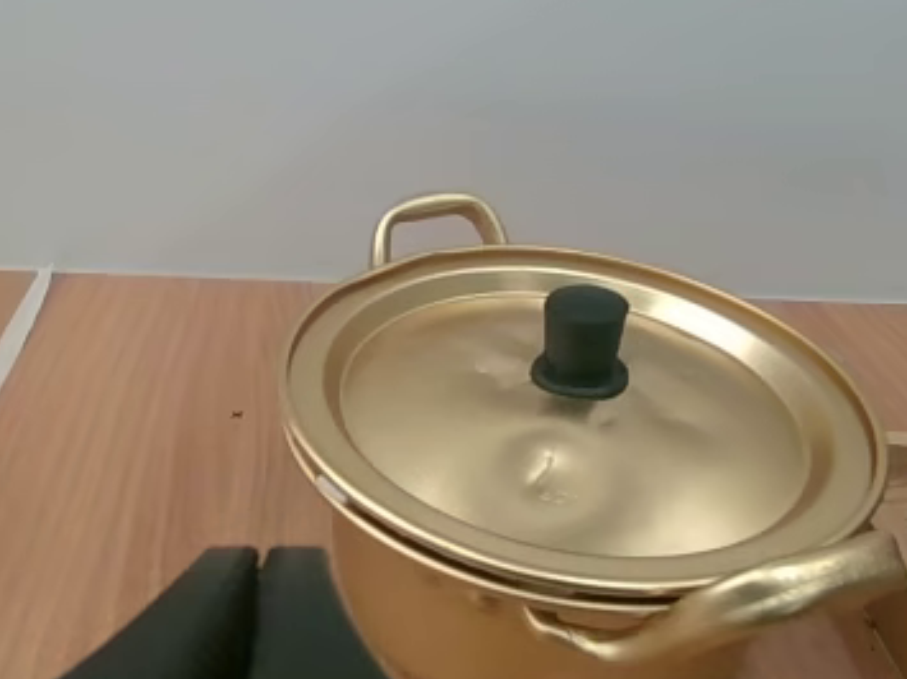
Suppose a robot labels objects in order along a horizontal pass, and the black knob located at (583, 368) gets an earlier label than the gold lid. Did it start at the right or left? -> left
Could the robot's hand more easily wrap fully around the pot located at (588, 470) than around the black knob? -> no
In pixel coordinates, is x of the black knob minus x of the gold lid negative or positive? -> negative
